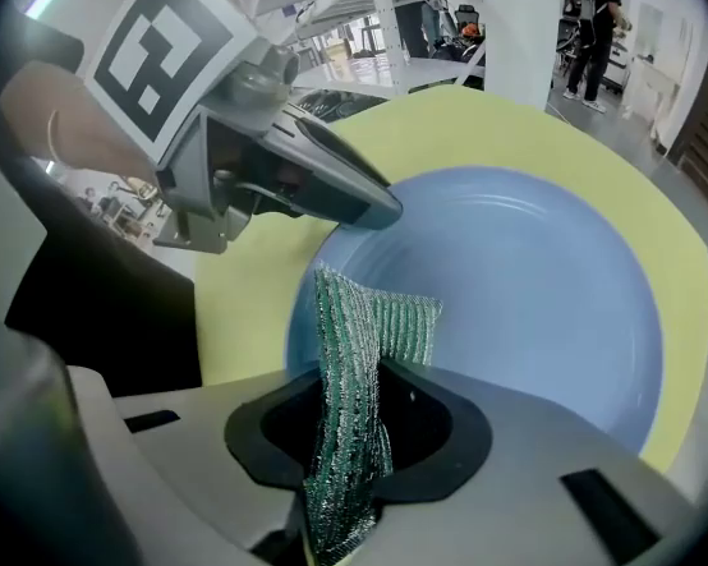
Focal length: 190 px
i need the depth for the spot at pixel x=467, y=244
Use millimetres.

142

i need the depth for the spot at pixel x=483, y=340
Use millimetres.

129

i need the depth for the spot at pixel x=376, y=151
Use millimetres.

238

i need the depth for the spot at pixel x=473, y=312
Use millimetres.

134

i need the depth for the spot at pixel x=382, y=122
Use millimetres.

266

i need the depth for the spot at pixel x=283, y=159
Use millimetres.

82

